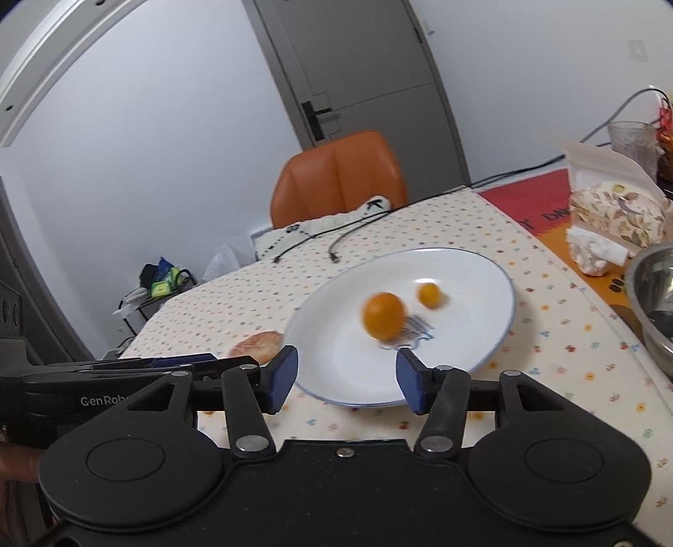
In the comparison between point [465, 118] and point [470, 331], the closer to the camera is point [470, 331].
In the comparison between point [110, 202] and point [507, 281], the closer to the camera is point [507, 281].
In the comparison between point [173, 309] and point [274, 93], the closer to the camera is point [173, 309].
